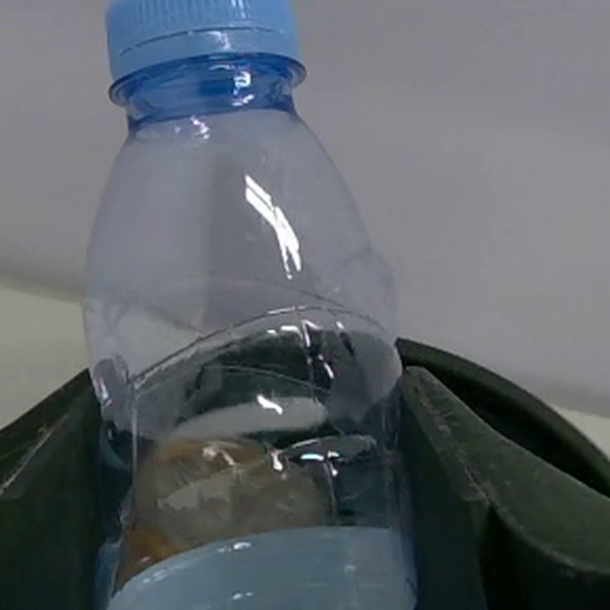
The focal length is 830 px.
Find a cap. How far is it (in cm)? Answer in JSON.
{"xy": [207, 11], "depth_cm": 12.5}
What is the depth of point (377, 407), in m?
0.125
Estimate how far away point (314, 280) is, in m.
0.126
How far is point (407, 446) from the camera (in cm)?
12.2
